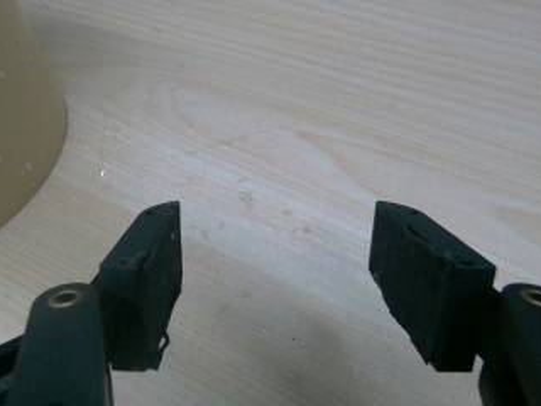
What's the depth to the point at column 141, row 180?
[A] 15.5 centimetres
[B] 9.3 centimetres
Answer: [A] 15.5 centimetres
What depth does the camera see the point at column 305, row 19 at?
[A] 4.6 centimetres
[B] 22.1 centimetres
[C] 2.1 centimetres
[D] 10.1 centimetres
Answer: [B] 22.1 centimetres
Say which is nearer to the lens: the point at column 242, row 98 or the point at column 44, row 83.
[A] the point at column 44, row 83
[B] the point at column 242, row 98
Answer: [A] the point at column 44, row 83
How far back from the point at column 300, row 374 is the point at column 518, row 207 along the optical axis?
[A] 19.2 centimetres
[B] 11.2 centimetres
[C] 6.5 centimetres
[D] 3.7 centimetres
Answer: [D] 3.7 centimetres
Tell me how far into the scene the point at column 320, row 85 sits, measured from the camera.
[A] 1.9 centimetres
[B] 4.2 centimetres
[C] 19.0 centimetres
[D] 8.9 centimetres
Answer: [C] 19.0 centimetres
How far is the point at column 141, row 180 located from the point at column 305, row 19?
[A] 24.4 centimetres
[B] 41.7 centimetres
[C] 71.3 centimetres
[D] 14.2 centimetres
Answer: [D] 14.2 centimetres
